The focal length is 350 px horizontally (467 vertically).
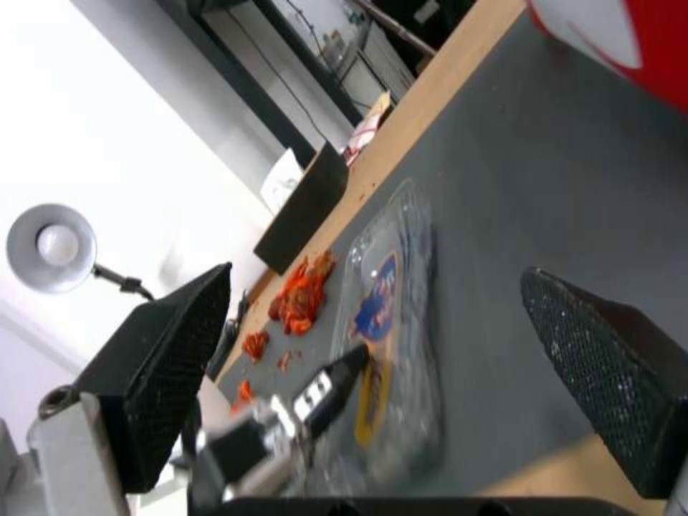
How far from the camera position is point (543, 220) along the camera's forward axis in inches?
8.96

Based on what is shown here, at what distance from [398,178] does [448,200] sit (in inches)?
6.36

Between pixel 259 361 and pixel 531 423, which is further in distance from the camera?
pixel 259 361

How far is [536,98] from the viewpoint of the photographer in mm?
305

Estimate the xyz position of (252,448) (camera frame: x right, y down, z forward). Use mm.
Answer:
(-59, 90, 222)

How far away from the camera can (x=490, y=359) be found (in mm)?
209

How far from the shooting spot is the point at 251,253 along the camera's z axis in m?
0.94

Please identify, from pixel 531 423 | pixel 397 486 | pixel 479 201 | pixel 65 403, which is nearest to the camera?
pixel 65 403

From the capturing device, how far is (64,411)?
2.61 inches

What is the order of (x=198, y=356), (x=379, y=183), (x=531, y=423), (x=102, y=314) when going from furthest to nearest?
(x=102, y=314) > (x=379, y=183) > (x=531, y=423) > (x=198, y=356)

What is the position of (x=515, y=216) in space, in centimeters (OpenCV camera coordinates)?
(12.5, -2.5, 25.3)

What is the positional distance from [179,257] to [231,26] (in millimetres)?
560

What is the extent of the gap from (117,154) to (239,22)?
520 millimetres

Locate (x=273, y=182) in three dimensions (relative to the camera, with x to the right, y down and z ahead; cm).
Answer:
(-16.3, -13.4, 79.4)

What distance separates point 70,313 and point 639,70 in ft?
4.68

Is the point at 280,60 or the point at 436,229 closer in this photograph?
the point at 436,229

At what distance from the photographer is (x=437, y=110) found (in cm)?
50.8

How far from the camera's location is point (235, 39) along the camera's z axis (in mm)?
1067

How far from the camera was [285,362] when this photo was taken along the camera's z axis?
1.624 feet

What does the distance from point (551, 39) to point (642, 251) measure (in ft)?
0.78

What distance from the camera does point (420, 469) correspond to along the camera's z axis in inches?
8.34

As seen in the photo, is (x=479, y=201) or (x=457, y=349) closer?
(x=457, y=349)

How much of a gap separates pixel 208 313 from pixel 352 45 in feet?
6.11
